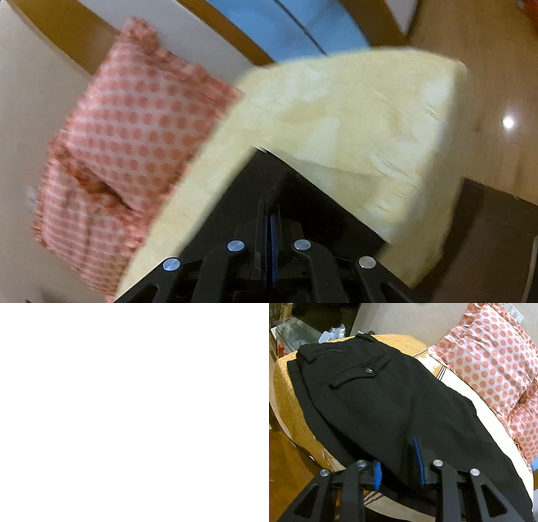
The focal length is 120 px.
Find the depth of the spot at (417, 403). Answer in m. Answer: 0.172m
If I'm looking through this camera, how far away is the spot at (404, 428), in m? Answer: 0.132m
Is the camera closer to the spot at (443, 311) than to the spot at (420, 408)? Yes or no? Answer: no
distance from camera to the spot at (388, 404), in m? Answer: 0.138m
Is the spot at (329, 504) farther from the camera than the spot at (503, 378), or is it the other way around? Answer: the spot at (503, 378)
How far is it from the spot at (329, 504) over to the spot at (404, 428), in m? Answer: 0.102m
